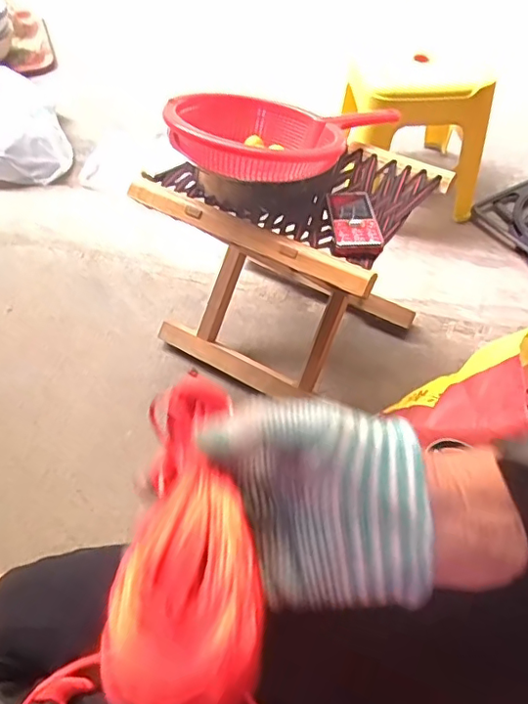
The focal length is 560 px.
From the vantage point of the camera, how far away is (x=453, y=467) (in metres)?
0.274

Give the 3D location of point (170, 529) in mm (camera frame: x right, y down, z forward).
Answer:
(-38, 72, 227)

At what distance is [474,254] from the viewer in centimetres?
110.3

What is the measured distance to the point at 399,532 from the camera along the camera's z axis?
0.251 m

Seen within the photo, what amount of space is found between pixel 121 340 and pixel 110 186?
47.6 cm

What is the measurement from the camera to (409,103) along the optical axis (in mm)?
952

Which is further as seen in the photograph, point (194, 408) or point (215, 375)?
point (215, 375)

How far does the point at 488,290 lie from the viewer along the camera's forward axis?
3.350 ft

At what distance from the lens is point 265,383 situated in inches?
34.10

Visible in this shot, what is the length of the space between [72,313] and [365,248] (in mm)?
569

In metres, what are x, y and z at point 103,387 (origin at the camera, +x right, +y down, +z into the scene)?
(-0.257, 0.057, 0.896)

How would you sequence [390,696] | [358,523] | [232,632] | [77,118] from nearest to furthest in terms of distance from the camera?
[232,632], [358,523], [390,696], [77,118]

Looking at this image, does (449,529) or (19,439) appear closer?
(449,529)

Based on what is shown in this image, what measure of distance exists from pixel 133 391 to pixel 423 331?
0.496 m

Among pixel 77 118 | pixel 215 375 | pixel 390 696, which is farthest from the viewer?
pixel 77 118

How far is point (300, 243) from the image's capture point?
645mm

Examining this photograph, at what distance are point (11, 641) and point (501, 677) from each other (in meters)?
0.340

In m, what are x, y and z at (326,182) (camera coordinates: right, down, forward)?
(0.080, -0.219, 0.724)

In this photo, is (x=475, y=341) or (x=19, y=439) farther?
(x=475, y=341)

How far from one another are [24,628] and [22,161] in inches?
42.14

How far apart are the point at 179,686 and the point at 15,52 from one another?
6.098 ft

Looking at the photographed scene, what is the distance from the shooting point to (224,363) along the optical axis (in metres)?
0.892

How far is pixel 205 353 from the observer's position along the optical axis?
0.899 meters
